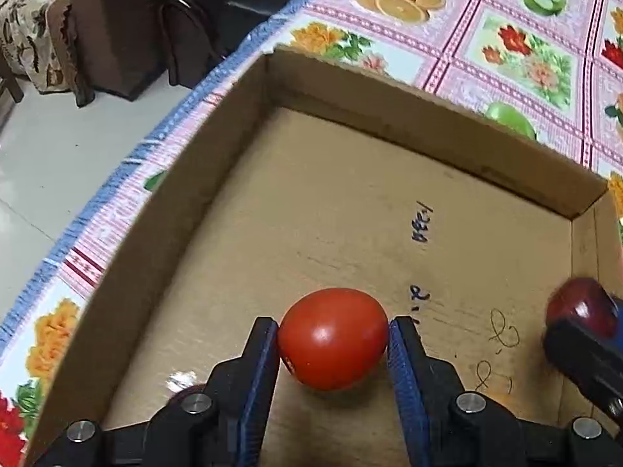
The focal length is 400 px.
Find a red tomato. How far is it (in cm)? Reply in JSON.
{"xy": [332, 336], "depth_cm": 10.4}
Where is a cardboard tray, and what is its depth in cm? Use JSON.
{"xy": [300, 189], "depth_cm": 18.9}
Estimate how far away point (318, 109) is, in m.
0.21
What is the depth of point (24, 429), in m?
0.12
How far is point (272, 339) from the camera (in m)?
0.11
